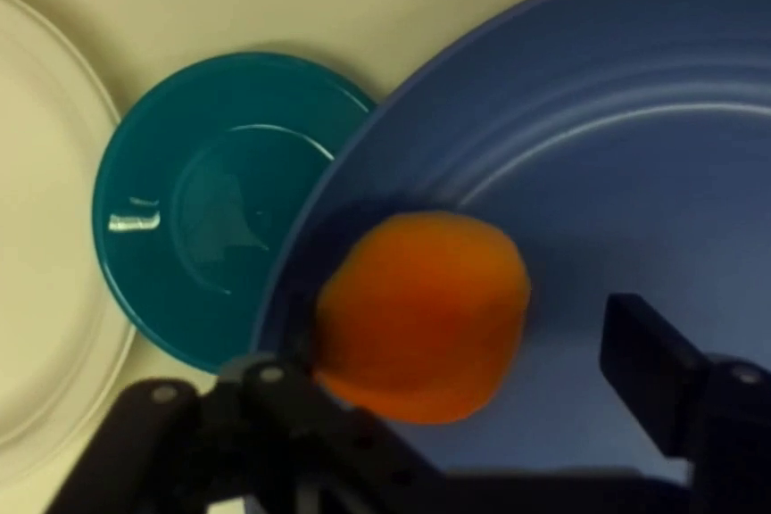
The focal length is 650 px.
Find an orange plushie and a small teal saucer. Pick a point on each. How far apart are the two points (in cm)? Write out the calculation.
Orange plushie: at (430, 312), depth ≈ 15.1 cm
Small teal saucer: at (208, 213), depth ≈ 20.4 cm
Gap across the image ≈ 6.6 cm
Depth gap = 20.4 - 15.1 = 5.3 cm
Straight-line distance = √(gap across the image² + depth gap²) = √(6.6² + 5.3²) = 8.5 cm
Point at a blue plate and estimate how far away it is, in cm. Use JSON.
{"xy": [725, 186], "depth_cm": 18.8}
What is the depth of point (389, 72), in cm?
20.6
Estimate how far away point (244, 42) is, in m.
0.213
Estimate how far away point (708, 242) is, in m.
0.189
